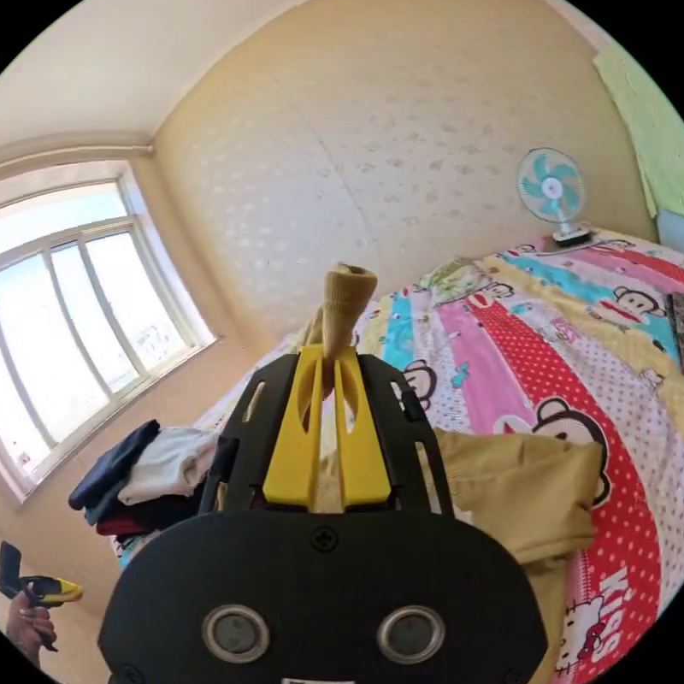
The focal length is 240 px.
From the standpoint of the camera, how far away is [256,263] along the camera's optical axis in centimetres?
162.4

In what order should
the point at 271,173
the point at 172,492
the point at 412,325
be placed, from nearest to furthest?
the point at 172,492 < the point at 412,325 < the point at 271,173

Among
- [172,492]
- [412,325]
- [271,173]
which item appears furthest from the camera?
[271,173]

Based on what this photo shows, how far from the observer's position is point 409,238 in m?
1.254

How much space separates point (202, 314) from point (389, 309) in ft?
4.694

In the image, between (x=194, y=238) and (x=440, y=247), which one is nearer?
(x=440, y=247)

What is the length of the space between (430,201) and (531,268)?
0.638 m

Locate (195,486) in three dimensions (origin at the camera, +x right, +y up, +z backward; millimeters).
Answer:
(-318, -314, -402)

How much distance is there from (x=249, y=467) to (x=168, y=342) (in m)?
1.994

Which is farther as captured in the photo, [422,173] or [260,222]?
[260,222]

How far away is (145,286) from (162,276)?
16.4 cm

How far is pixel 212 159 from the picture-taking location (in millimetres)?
1353

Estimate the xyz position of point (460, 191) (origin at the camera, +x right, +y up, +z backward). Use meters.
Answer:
(0.638, 0.795, -1.054)

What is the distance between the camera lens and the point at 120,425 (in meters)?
0.970

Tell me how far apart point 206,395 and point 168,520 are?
50.65 inches

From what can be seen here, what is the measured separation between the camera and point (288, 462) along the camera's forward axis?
6.4 cm

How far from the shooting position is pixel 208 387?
5.046 ft

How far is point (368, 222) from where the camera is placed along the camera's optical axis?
128.6 centimetres

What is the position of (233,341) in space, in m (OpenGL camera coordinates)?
(-0.897, 0.010, -1.855)

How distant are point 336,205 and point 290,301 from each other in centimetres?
72.4

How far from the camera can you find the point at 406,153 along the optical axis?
1.048 m

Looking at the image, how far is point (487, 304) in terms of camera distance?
73.9 centimetres

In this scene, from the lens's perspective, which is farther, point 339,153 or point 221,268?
point 221,268
